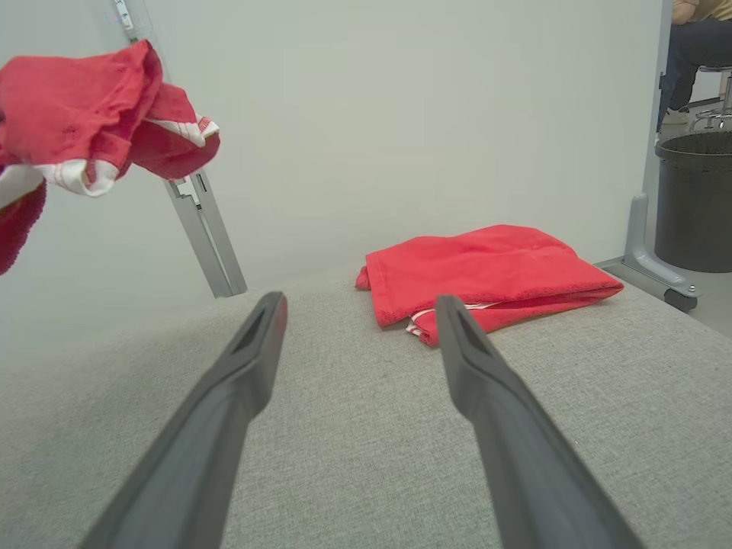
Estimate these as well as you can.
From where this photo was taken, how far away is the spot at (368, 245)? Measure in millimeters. Depth: 856 millimeters.
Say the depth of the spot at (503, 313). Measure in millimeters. Approximately 351 millimeters.
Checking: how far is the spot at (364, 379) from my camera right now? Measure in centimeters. Depth: 31.5 centimeters.
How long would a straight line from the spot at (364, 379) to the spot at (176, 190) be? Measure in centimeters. Looks like 61.2 centimeters.
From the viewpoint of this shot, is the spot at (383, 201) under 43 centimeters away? Nope.
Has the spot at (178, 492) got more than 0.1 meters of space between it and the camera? Nope.
